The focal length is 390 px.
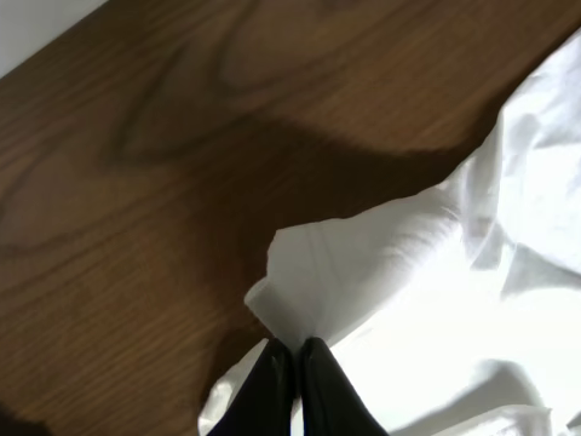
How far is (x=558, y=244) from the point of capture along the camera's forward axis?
0.866 ft

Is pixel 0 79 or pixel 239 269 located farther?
pixel 0 79

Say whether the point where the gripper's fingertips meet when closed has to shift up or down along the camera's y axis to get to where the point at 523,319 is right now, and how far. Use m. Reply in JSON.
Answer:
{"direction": "down", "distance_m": 0.034}

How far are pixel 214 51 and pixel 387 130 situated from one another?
5.48 inches

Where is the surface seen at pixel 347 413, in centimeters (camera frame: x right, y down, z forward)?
(0.9, 3.0, 5.9)

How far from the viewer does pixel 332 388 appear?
6.7 cm

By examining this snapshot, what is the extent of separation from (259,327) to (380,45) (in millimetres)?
219

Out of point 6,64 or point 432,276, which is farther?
point 6,64

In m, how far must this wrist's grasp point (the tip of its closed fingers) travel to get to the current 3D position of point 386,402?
0.20

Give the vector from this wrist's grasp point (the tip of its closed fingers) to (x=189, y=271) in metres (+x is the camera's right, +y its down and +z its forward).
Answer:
(-0.071, 0.004, 0.181)

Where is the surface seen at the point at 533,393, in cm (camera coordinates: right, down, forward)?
(16.4, 11.8, 26.0)

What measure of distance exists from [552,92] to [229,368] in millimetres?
297

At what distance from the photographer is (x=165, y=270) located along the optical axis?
0.909ft

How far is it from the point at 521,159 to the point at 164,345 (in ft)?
0.92

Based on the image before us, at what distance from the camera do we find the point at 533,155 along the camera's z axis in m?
0.27

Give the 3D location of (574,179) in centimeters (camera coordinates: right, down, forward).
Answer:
(19.7, -2.6, 26.7)

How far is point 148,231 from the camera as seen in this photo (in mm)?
280

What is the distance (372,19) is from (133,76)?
180 millimetres

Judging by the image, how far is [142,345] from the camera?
10.76 inches

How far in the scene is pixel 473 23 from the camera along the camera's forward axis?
0.923 ft

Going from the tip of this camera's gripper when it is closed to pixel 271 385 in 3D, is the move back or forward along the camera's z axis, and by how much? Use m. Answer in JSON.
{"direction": "back", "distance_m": 0.027}

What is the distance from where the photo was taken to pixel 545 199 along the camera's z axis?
267 mm

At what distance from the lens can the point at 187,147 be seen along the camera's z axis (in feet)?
0.93

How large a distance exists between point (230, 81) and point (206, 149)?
0.05 meters

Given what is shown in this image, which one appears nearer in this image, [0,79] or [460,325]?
[460,325]
